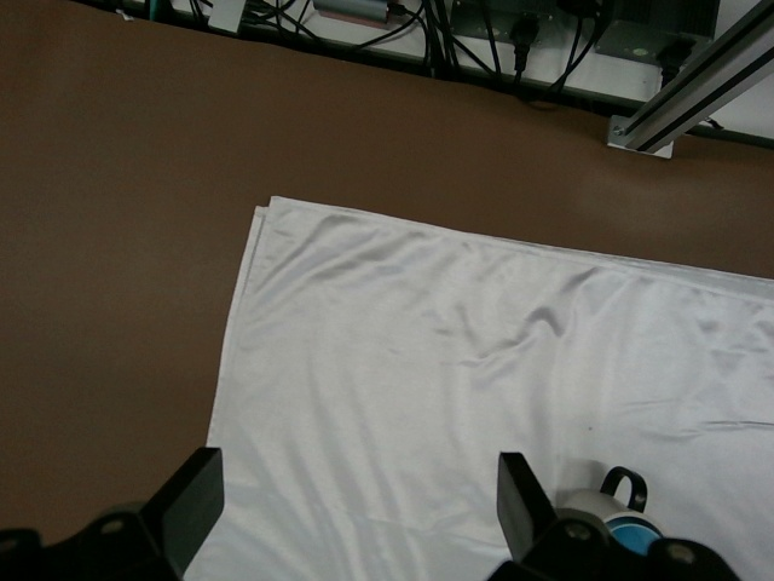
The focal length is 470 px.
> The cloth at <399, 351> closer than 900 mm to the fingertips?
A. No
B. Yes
B
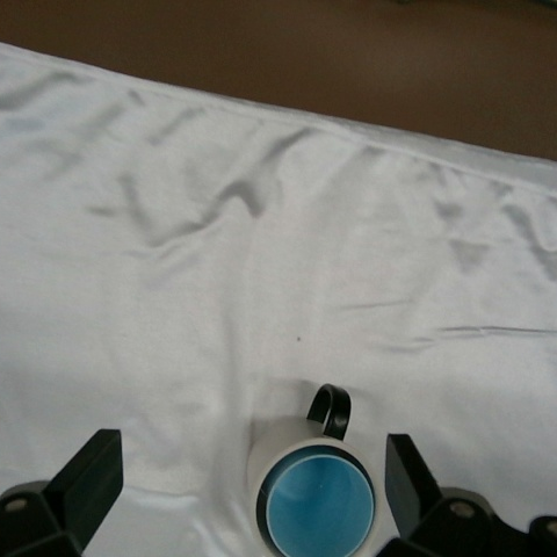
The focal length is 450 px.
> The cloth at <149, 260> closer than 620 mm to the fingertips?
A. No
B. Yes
B
